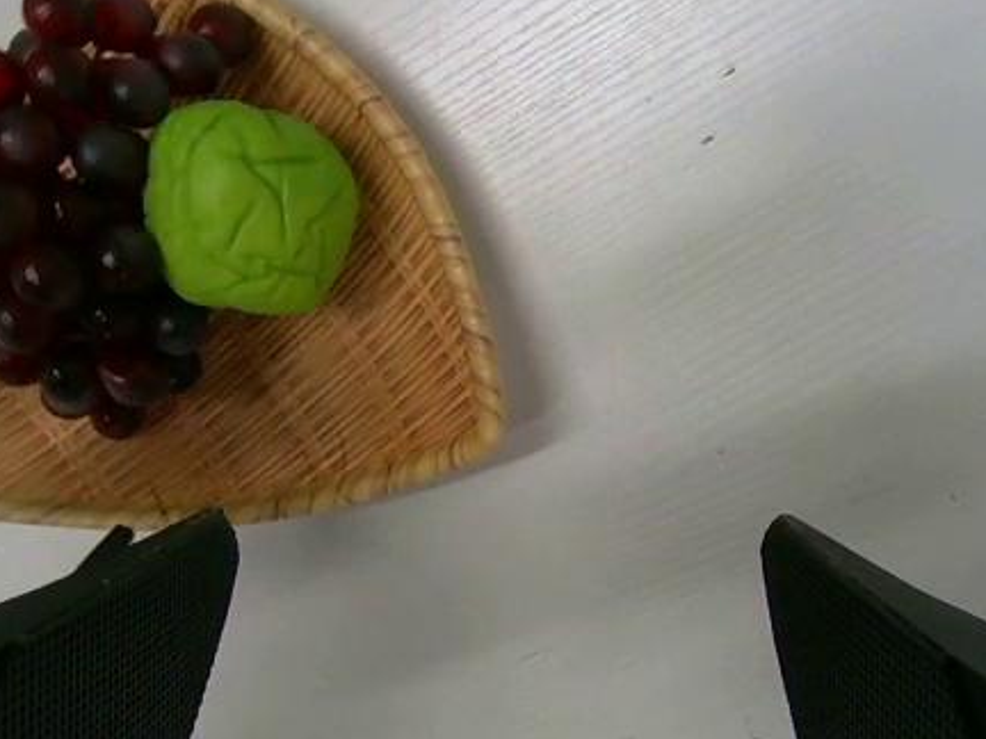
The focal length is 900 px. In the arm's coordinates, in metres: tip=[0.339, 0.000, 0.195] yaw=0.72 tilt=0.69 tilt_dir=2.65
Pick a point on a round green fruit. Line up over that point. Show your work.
Round green fruit: at (252, 192)
Where the gripper would land: (662, 353)
Error right in the picture ≈ -0.114 m
Error up in the picture ≈ 0.055 m
Picture right, in the arm's axes = (cos(yaw), sin(yaw)) = (cos(0.72), sin(0.72)) = (0.752, 0.659)
Picture up, in the arm's axes = (-sin(yaw), cos(yaw)) = (-0.659, 0.752)
Move = error right · picture right + error up · picture up = -0.114 · (0.752, 0.659) + 0.055 · (-0.659, 0.752) = (-0.122, -0.034) m
Goal = tip + move = (0.339, 0.000) + (-0.122, -0.034) = (0.217, -0.034) m
Distance to move = √((-0.122)² + (-0.034)²) = 0.127 m
Already lined up (within 0.02 m)? 0.127 ≥ 0.02, so no
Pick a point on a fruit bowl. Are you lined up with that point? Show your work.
Fruit bowl: at (338, 404)
Where the gripper would land: (662, 353)
Error right in the picture ≈ -0.120 m
Error up in the picture ≈ -0.023 m
Picture right, in the arm's axes = (cos(yaw), sin(yaw)) = (cos(0.72), sin(0.72)) = (0.752, 0.659)
Picture up, in the arm's axes = (-sin(yaw), cos(yaw)) = (-0.659, 0.752)
Move = error right · picture right + error up · picture up = -0.120 · (0.752, 0.659) + (-0.023) · (-0.659, 0.752) = (-0.075, -0.096) m
Goal = tip + move = (0.339, 0.000) + (-0.075, -0.096) = (0.264, -0.096) m
Distance to move = √((-0.075)² + (-0.096)²) = 0.122 m
Lined up (within 0.02 m)? 0.122 ≥ 0.02, so no
